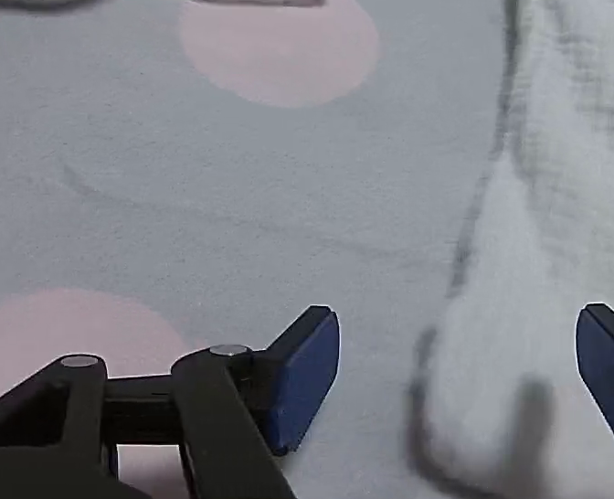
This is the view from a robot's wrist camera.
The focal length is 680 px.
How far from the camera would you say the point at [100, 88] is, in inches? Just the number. 8.0
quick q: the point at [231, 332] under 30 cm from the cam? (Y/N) Y
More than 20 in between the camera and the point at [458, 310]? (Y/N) N
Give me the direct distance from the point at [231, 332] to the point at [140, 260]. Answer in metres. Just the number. 0.031
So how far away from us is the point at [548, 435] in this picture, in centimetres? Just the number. 18.0
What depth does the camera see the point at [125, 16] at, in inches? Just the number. 8.6
